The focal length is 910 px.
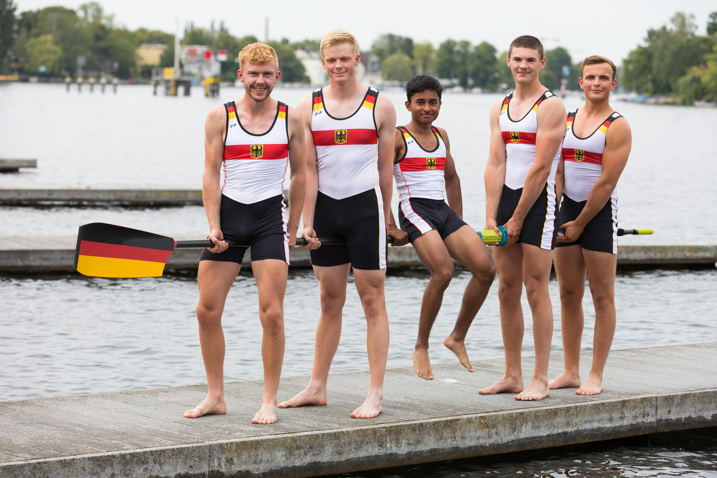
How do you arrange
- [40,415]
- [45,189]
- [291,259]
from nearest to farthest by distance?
1. [40,415]
2. [291,259]
3. [45,189]

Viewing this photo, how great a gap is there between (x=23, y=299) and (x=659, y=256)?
403 inches

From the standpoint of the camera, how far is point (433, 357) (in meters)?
10.2

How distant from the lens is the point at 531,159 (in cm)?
620

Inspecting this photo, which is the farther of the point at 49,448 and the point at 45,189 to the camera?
the point at 45,189

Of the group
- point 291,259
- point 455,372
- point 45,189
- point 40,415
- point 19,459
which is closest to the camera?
point 19,459

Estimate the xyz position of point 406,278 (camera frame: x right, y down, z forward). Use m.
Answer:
(0.76, 0.62, 14.54)

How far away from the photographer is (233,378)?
9.05 m

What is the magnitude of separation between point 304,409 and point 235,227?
4.35ft

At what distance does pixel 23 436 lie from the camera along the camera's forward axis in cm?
526

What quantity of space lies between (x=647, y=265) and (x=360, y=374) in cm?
1007

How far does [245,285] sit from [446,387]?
7.32 meters

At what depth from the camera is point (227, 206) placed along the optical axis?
561cm

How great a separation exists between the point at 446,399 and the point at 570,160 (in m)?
1.91

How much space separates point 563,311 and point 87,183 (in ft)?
66.8

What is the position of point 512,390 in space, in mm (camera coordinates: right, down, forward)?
(1101, 1082, 6547)

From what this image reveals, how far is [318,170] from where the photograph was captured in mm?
5832

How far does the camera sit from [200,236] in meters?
15.3

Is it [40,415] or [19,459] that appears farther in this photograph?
[40,415]

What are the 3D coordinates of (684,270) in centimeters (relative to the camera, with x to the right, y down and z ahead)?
(566, 54, 1586)

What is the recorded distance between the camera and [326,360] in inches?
241

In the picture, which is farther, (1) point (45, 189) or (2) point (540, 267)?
(1) point (45, 189)

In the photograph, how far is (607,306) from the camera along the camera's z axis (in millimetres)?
6602
